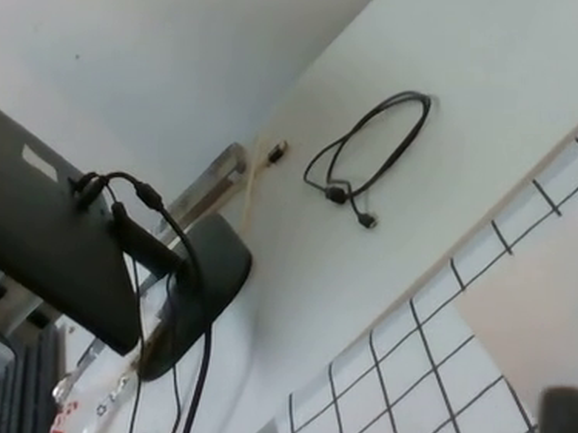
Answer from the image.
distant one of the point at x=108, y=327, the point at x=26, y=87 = The point at x=26, y=87.
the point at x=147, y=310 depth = 41 inches.
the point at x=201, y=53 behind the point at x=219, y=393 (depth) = 25 inches.
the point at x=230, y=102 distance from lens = 58 inches.
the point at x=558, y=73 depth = 28 inches.
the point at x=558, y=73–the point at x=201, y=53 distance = 32 inches.
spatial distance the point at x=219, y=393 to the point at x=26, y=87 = 32 inches.
